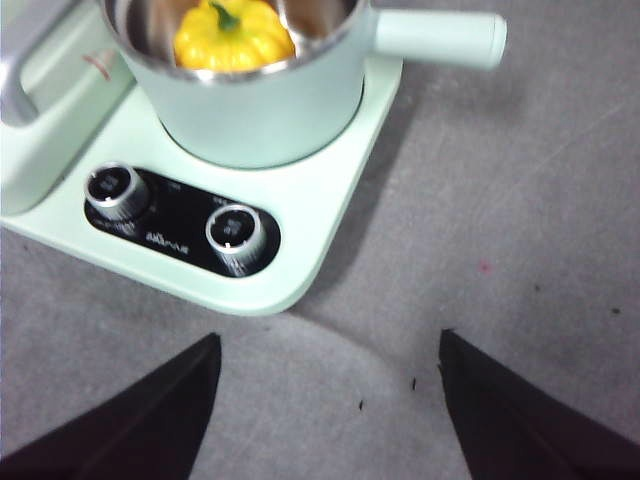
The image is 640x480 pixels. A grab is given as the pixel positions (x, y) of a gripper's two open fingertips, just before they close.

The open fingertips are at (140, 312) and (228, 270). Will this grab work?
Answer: No

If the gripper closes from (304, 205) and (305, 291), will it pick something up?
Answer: No

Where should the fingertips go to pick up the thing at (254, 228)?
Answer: [[198, 260], [280, 223]]

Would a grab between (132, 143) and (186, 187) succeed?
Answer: No

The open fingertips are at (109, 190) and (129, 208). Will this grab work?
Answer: No

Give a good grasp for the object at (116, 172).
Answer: [[82, 164], [158, 237]]

